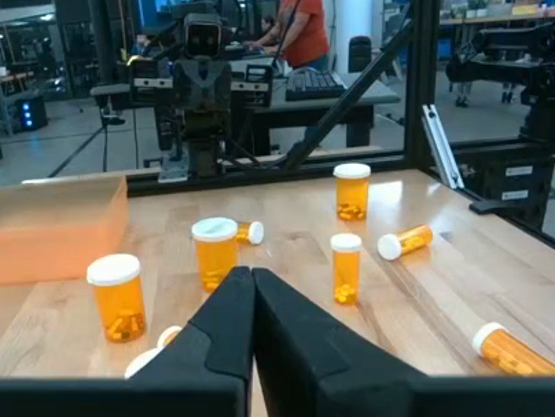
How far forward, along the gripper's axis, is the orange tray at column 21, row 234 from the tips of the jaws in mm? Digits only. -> 345
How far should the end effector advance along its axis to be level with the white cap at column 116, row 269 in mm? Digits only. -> 240
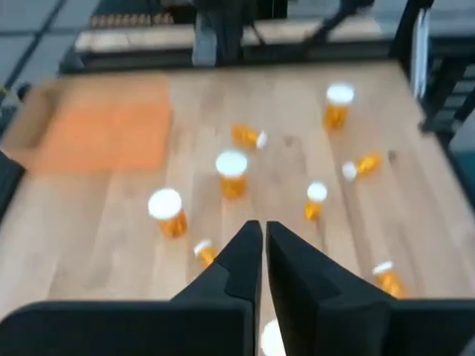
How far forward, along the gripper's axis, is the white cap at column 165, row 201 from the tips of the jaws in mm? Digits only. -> 298
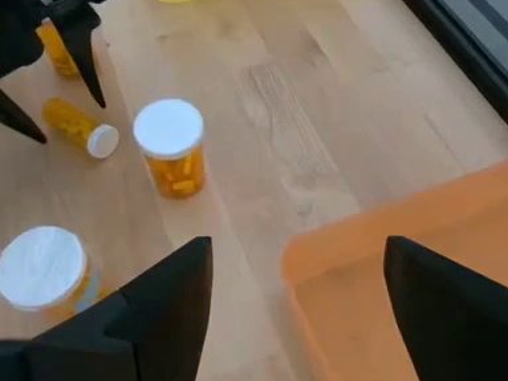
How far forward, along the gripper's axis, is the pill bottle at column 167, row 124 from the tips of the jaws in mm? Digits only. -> 174
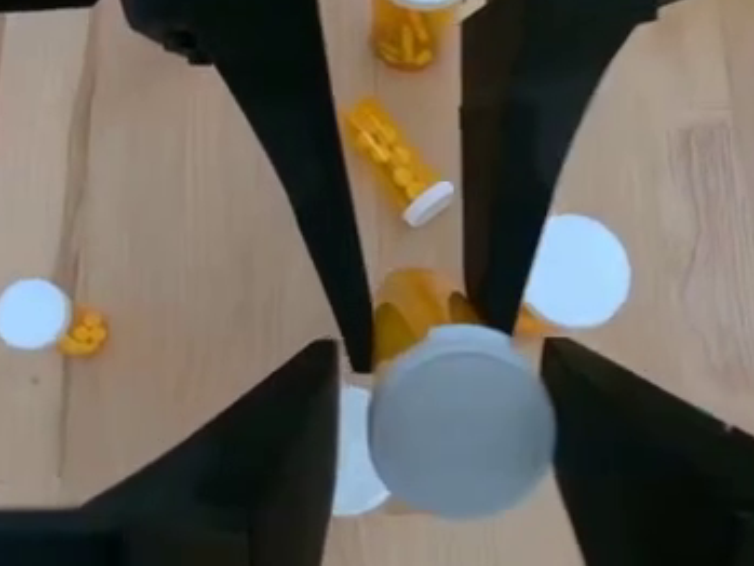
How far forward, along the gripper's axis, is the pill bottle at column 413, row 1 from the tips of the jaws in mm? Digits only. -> 219
